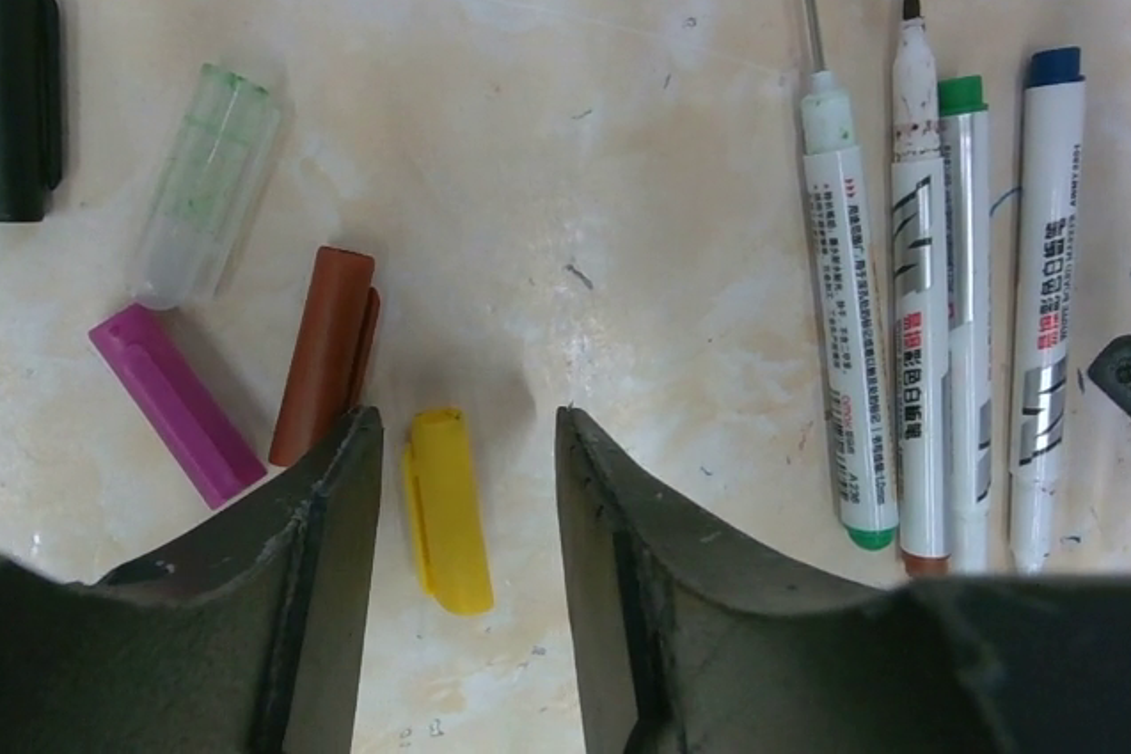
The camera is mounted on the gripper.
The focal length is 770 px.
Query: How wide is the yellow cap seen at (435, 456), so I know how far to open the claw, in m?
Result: 0.014 meters.
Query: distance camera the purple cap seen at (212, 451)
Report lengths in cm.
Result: 13.9 centimeters.
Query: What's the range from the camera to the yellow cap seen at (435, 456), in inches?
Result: 6.0 inches.
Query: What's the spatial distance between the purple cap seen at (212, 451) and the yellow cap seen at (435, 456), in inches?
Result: 1.7 inches.
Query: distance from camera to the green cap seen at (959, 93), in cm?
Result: 16.2 centimeters.
